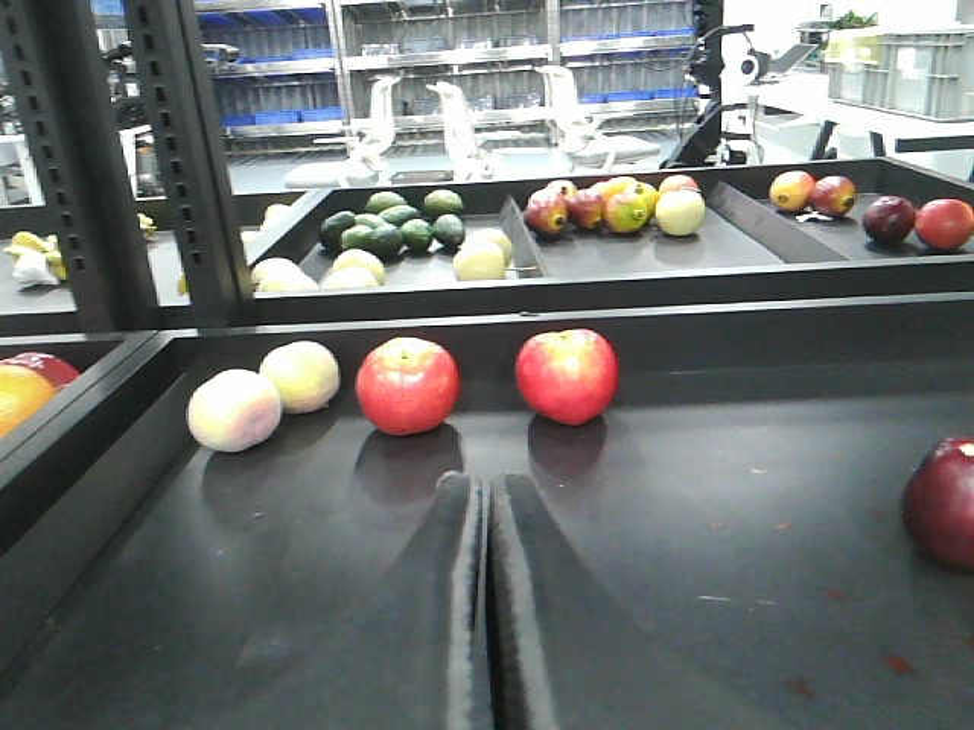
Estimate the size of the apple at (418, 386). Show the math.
Actual size ≈ 9.8 cm
Opposite edges: (355, 386), (458, 386)
Apparent size = 458 - 355 = 103 px
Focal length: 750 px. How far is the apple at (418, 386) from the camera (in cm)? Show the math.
Depth = focal length * actual size / apparent size = 750 * 9.8 / 103 = 71.4 cm
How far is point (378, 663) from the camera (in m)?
0.07
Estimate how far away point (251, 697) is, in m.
0.45
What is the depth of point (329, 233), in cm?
132.6
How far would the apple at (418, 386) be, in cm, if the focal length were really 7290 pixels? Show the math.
Depth = focal length * actual size / apparent size = 7290 * 9.8 / 103 = 693.6 cm
